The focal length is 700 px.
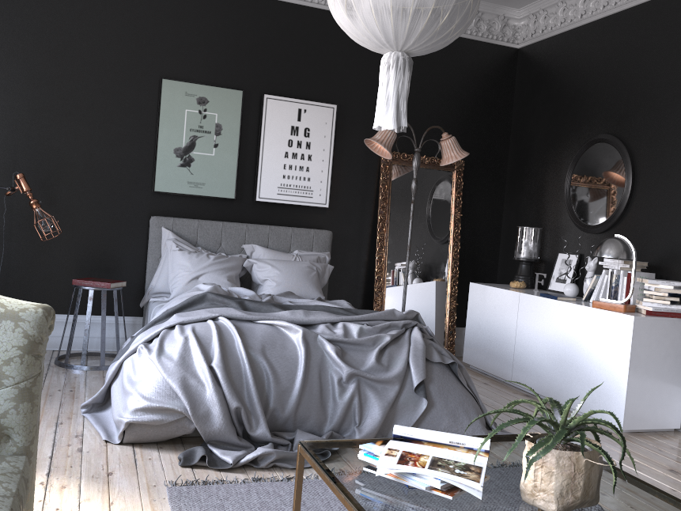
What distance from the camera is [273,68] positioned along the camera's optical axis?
276 inches

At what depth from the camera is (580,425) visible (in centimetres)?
208

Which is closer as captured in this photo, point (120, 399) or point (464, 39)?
point (120, 399)

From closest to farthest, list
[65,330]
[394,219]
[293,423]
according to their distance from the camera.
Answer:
[293,423] → [65,330] → [394,219]

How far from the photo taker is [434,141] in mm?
7632

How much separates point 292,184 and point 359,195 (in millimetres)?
752

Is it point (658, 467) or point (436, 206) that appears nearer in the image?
point (658, 467)

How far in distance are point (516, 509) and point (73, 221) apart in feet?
17.9

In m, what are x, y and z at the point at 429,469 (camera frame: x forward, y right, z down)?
(2.08, 0.27, 0.64)

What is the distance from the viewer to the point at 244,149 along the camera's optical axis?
274 inches

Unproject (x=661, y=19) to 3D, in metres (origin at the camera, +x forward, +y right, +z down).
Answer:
(5.85, 2.71, -1.99)

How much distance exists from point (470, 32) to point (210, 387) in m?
5.27

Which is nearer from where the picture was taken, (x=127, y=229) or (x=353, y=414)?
(x=353, y=414)

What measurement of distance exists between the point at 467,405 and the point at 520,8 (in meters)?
4.94

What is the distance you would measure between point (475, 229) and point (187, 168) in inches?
127

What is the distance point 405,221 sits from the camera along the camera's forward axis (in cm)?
749

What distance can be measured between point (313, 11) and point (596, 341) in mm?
4220

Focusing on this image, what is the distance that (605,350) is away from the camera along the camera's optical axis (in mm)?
5288

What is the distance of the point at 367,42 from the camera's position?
3482 millimetres

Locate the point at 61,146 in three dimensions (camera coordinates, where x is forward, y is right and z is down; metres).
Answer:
(6.42, -2.52, -0.98)

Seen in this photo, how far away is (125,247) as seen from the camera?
21.9 feet

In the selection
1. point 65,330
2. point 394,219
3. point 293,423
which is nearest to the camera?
point 293,423

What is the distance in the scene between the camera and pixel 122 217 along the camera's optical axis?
21.8 feet
